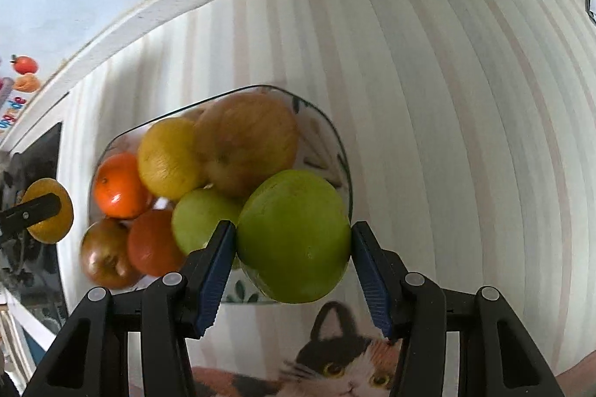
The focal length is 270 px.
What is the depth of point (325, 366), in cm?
16.4
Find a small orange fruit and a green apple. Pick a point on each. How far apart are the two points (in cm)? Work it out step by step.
Small orange fruit: at (121, 195), depth: about 19.2 cm
Green apple: at (292, 232), depth: about 9.5 cm
Difference across the image: about 14.4 cm
Depth difference = 19.2 - 9.5 = 9.7 cm
Distance = sqrt(difference across the image^2 + depth difference^2) = sqrt(14.4^2 + 9.7^2) = 17.4 cm
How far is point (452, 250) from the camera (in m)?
0.158
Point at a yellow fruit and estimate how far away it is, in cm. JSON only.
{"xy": [169, 165], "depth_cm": 16.4}
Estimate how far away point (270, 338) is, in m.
0.182
